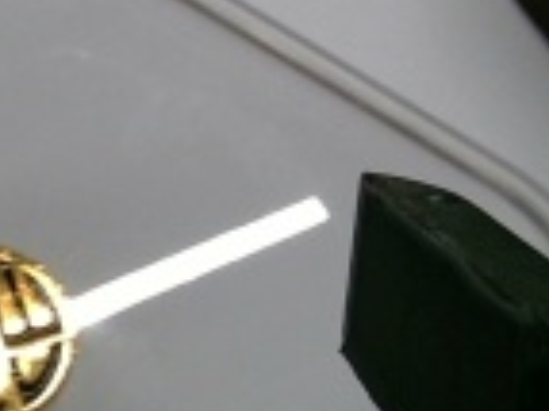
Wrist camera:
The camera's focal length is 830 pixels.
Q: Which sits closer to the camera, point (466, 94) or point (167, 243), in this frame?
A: point (167, 243)
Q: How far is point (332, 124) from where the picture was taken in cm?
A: roughly 22.8 cm
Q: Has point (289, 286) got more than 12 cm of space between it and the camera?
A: yes
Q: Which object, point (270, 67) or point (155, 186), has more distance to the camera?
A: point (270, 67)
